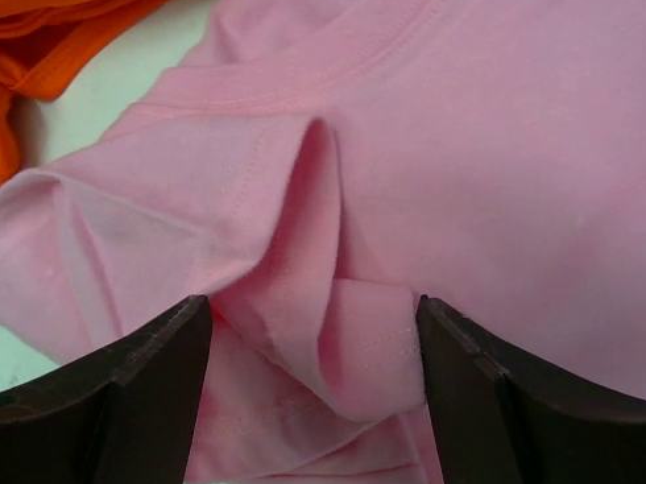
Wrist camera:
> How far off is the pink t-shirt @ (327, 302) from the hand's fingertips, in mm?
11
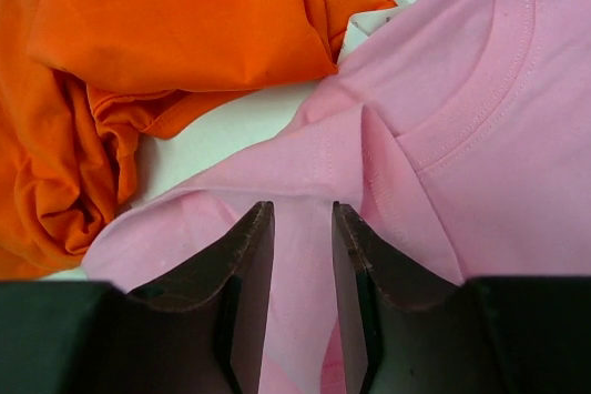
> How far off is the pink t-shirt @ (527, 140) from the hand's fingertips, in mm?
107
